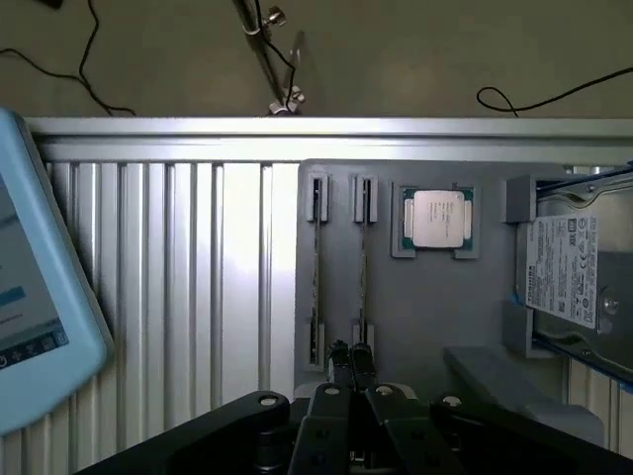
From the surface at (x=176, y=36) to the surface at (x=199, y=348) it is 1.165 metres.
From the tray at (x=426, y=327) to the surface at (x=406, y=182) it is 0.112 metres.
From the surface at (x=479, y=169) to the surface at (x=493, y=300) it is 0.101 metres.
From the surface at (x=365, y=242) to the surface at (x=455, y=331) it is 0.097 metres.
The z-distance from the camera to the tray at (x=426, y=327) is 0.299 metres.
